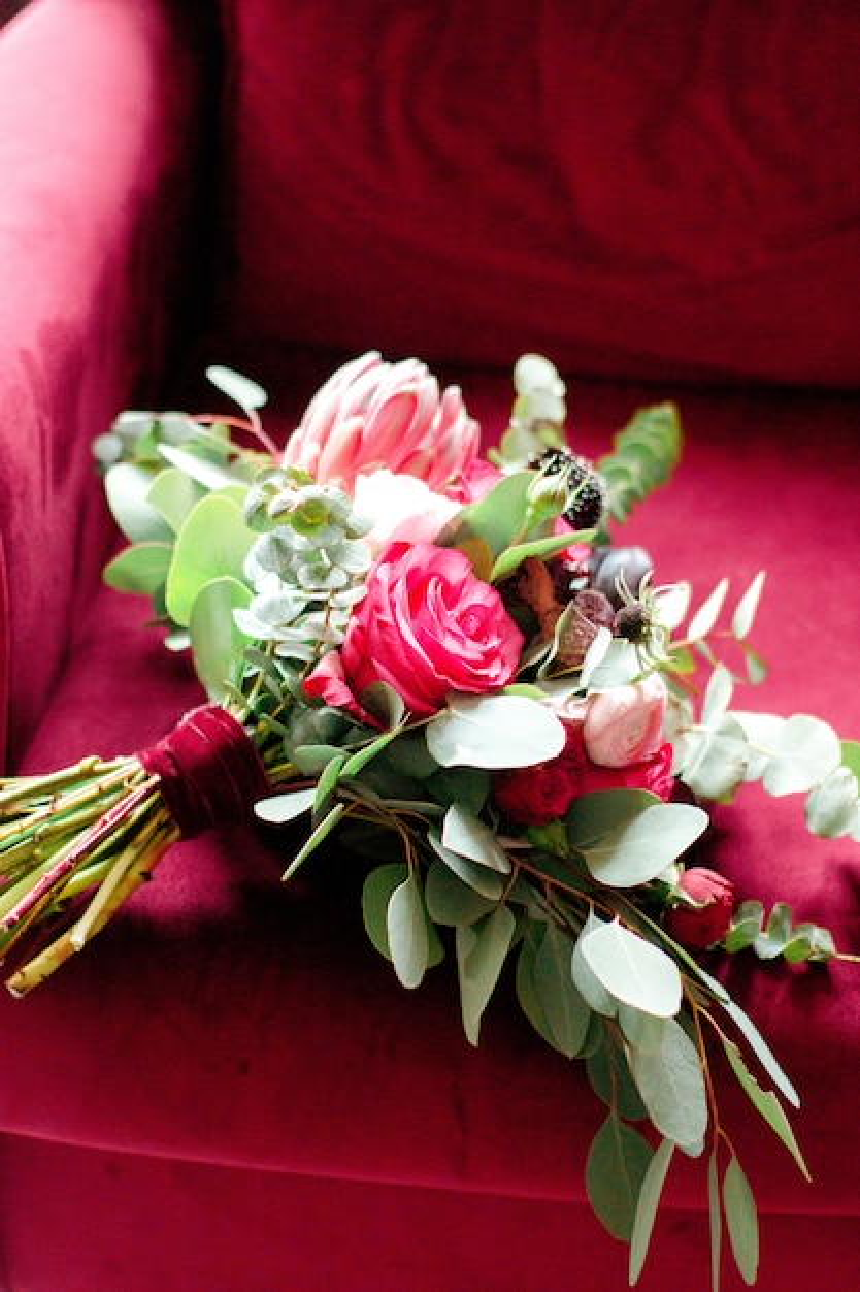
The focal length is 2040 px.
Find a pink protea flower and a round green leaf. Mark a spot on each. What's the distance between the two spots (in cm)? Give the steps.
Pink protea flower: pixel (384, 426), depth ~ 96.7 cm
Round green leaf: pixel (632, 834), depth ~ 88.4 cm
Difference in the image plane ~ 21.6 cm
Depth difference = 96.7 - 88.4 = 8.3 cm
Total distance = sqrt(difference in the image plane**2 + depth difference**2) = sqrt(21.6**2 + 8.3**2) = 23.1 cm
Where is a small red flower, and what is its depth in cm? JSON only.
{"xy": [576, 781], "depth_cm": 89.8}
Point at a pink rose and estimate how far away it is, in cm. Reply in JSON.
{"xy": [421, 634], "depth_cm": 86.6}
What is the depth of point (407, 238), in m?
1.256
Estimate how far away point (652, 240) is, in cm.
123.5
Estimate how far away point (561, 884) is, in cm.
89.1
